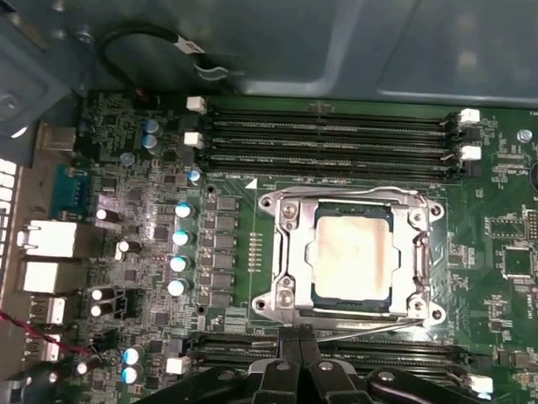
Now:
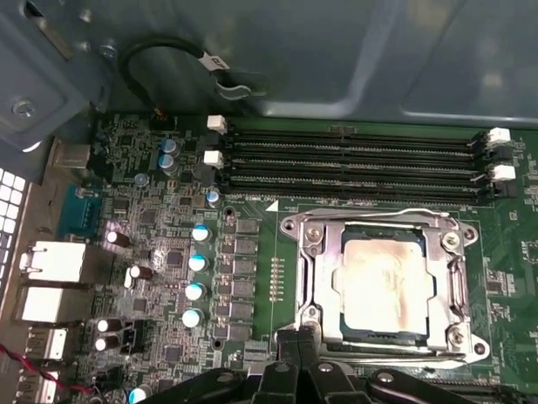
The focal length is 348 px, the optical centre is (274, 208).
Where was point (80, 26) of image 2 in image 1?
[55, 15]
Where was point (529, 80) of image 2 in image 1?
[498, 63]
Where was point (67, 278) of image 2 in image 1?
[61, 254]
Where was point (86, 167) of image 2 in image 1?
[73, 150]
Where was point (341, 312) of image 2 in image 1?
[312, 282]
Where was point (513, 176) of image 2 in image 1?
[478, 157]
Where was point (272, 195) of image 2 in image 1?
[251, 174]
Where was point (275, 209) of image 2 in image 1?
[254, 187]
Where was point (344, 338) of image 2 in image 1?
[315, 306]
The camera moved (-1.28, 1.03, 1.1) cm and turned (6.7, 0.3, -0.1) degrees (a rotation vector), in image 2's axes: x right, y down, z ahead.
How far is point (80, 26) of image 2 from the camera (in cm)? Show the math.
In image 1: (55, 15)
Lens distortion: small
Without the rotation = (55, 15) rotated by (-6.7, -0.3, 0.1) degrees = (65, 64)
Shift in y = 64 - 26 = 38 px
Pixels from centre = 64 - 208 = -144 px
Depth = (focal length * move down - pixels from centre * move ahead) / shift = (348 * 1.03 - (-144) * 1.1) / 38 = (358.44 - (-158.4)) / 38 = 516.84 / 38 = 13.6 cm
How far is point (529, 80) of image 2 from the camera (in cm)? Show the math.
In image 1: (498, 63)
Lens distortion: small
Without the rotation = (498, 63) rotated by (-6.7, -0.3, 0.1) degrees = (487, 109)
Shift in x = 487 - 529 = -42 px
Pixels from centre = 487 - 274 = 213 px
Depth = (focal length * move right - pixels from centre * move ahead) / shift = (348 * (-1.28) - 213 * 1.1) / (-42) = (-445.44 - 234.3) / (-42) = -679.74 / (-42) = 16.2 cm
